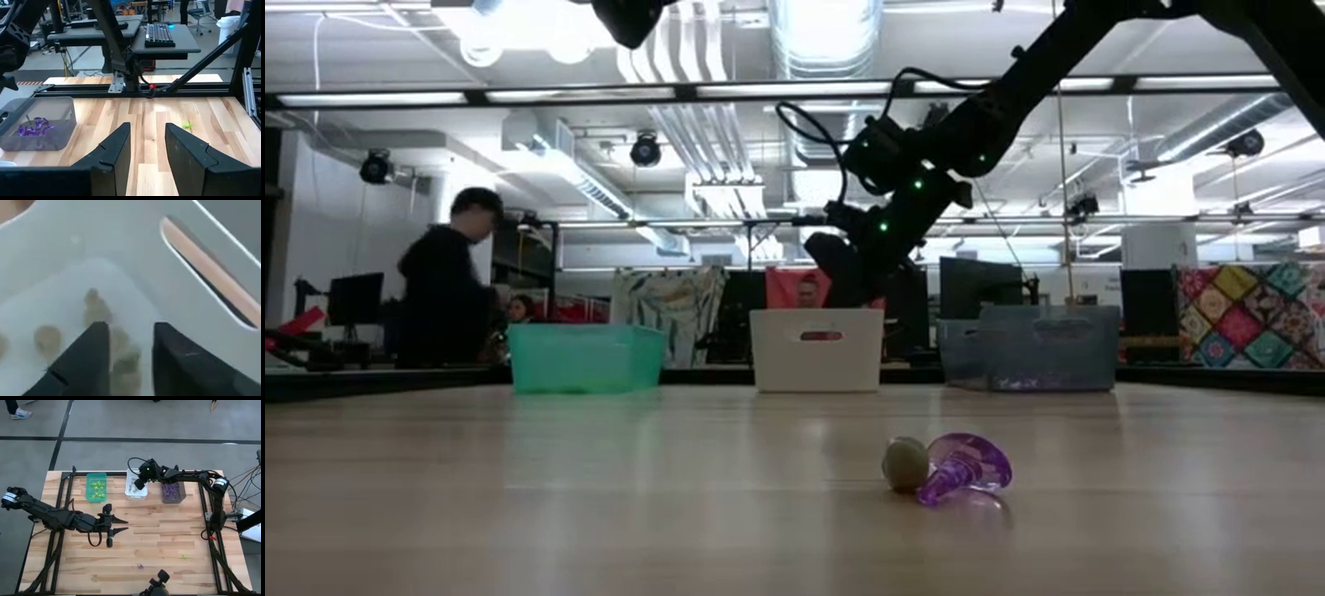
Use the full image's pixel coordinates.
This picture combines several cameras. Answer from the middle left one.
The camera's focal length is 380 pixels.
Is the spot at pixel (x=133, y=305) less than 4 inches out from the lens?

no

How long would a straight line from the white bin seen at (x=128, y=201) to the spot at pixel (x=99, y=355) be?

3.8 inches

dist the spot at pixel (x=133, y=305) to the spot at pixel (x=148, y=256)?

1.3 inches

How far back from the lens is the white bin seen at (x=128, y=201)?

6.4 inches

What is the direct line distance between the spot at pixel (x=161, y=231) and the spot at pixel (x=72, y=382)?

4.1 inches

Tell me the distance from the camera to the spot at pixel (x=148, y=256).

7.0 inches

Of the spot at pixel (x=72, y=382) and the spot at pixel (x=211, y=209), which has the smaller depth?

the spot at pixel (x=72, y=382)

